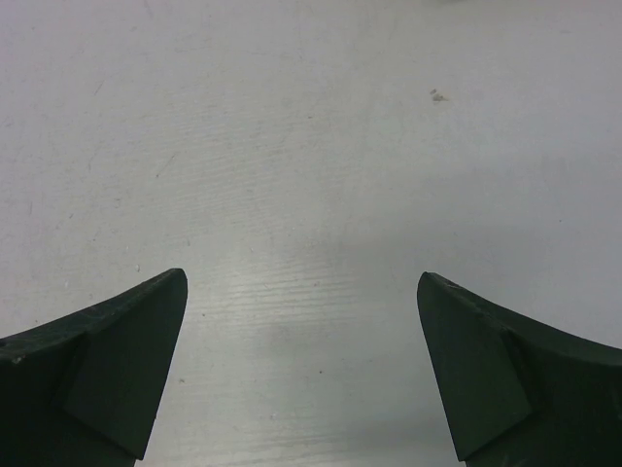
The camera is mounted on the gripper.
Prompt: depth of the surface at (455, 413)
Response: 113 mm

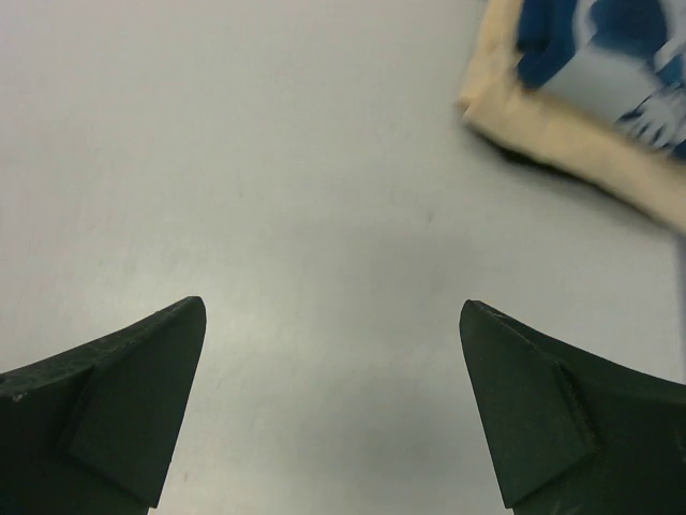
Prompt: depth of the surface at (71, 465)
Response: 75 mm

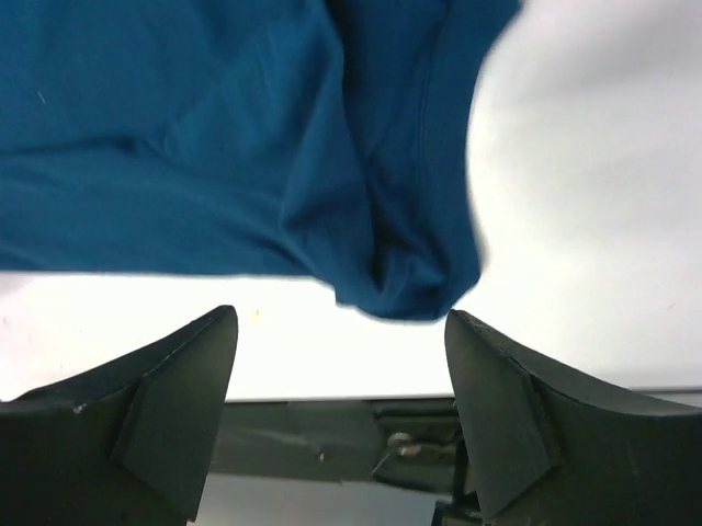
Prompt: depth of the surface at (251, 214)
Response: 296 mm

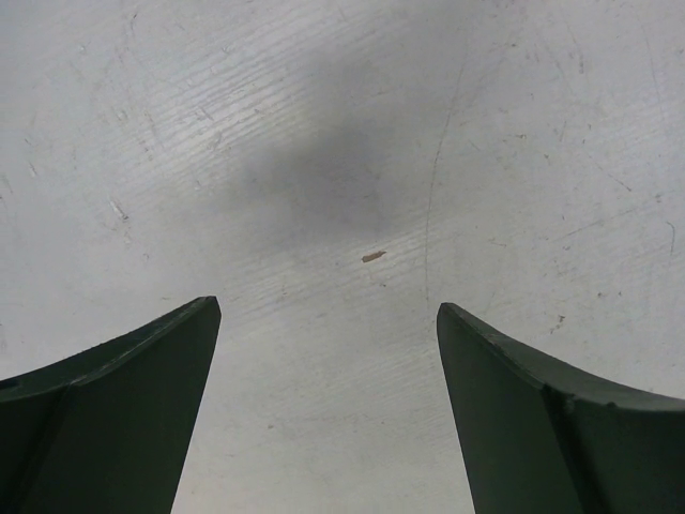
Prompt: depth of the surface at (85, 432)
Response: 75 mm

